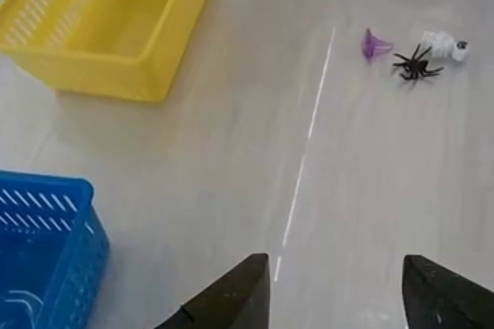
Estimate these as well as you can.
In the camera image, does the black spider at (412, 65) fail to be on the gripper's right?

no

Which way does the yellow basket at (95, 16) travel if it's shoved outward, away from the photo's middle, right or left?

left

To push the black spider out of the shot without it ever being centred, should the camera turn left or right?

left

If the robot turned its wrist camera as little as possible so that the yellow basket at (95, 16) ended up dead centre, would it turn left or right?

left

